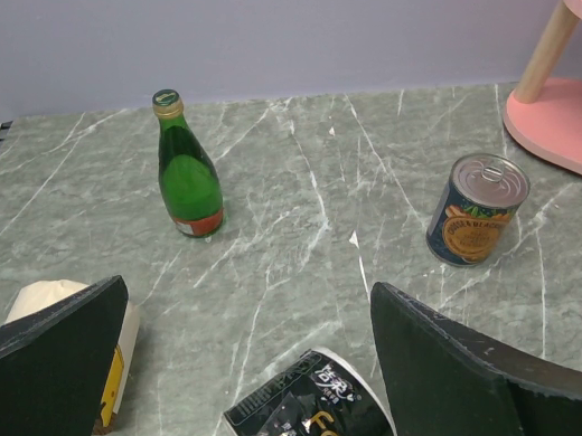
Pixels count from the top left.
Comparing the black wrapped roll at (312, 428) with the spot at (316, 148), the object at greater depth is the spot at (316, 148).
Comparing the spot at (496, 18) with the spot at (44, 333), the object at greater depth is the spot at (496, 18).
Comparing the spot at (409, 16) with the spot at (202, 320), the object at greater depth is the spot at (409, 16).
Comparing the spot at (446, 46) with the spot at (319, 419), the object at greater depth is the spot at (446, 46).
The distance of the black wrapped roll at (312, 428) from the spot at (409, 16) is about 56.2 cm.
